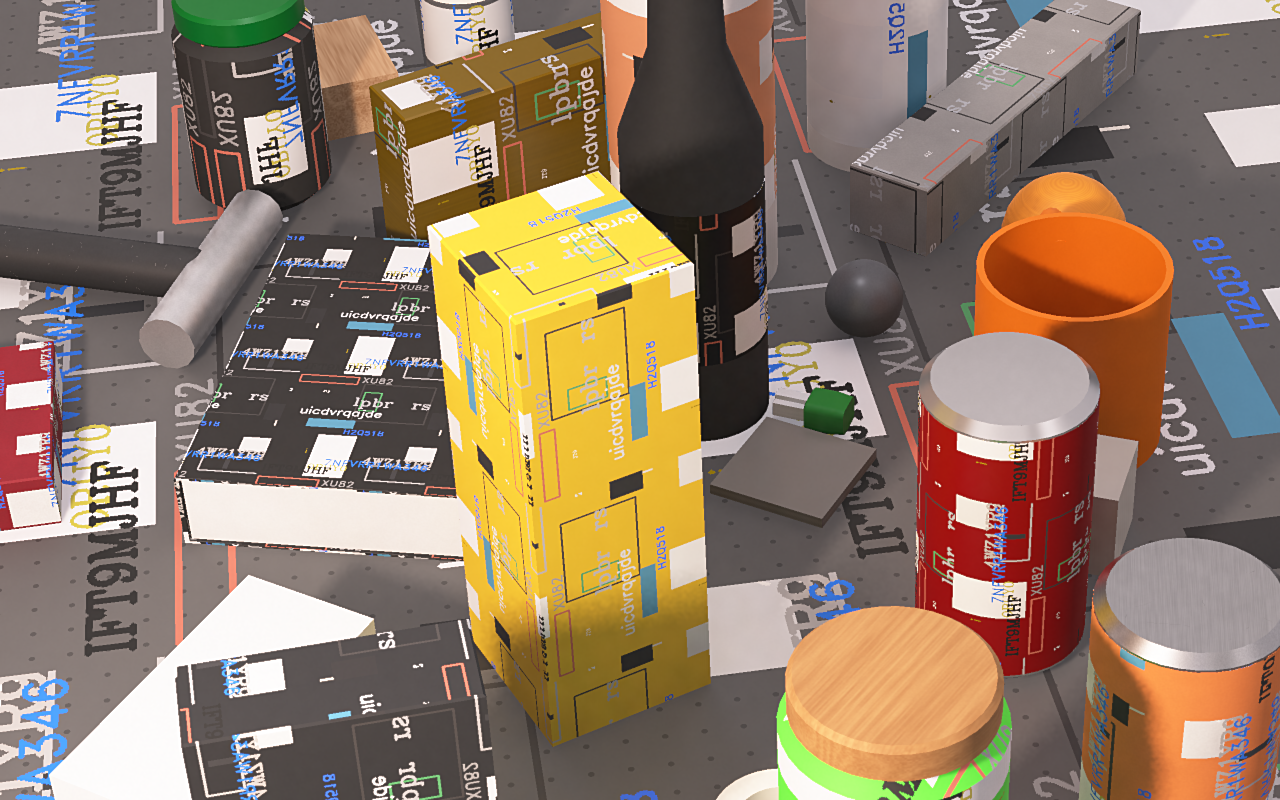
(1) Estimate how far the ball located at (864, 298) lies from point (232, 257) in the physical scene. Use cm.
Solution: 29.5 centimeters
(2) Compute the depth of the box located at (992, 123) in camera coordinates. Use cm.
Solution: 131.9 centimeters
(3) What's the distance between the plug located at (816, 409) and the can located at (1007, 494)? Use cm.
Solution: 19.2 centimeters
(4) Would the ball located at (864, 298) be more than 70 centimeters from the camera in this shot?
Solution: yep
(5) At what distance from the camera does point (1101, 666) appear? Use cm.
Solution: 91.8 centimeters
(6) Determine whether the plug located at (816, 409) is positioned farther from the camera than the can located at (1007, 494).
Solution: yep
